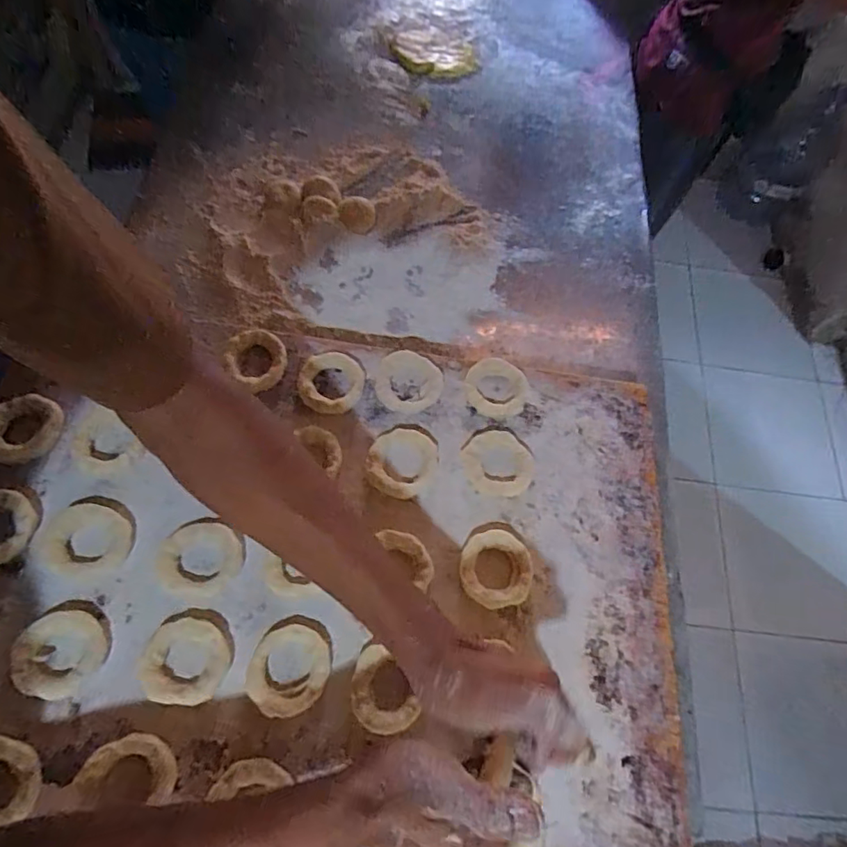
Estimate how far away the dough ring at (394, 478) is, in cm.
48.1
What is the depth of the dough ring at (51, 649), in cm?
39.6
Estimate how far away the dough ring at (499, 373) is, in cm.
52.3
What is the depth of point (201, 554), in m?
0.421
